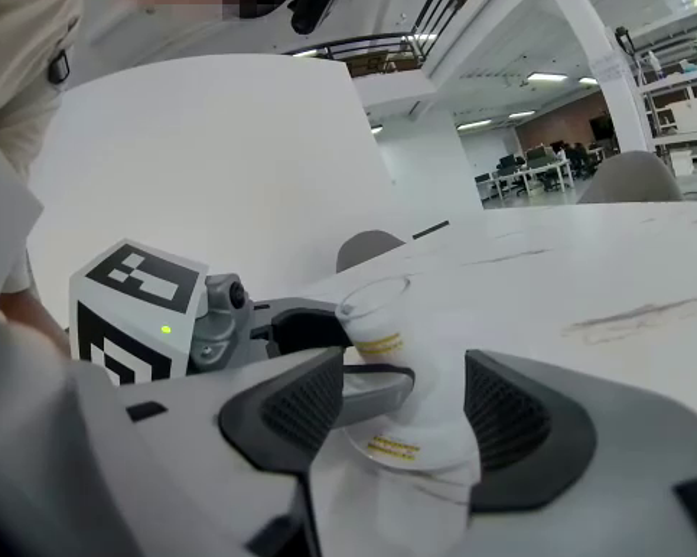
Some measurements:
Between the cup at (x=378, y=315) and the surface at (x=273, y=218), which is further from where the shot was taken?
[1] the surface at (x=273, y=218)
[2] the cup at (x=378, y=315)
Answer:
1
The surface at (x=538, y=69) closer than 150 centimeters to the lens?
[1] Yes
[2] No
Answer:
2
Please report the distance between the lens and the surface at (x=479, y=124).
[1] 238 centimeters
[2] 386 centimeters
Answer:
2
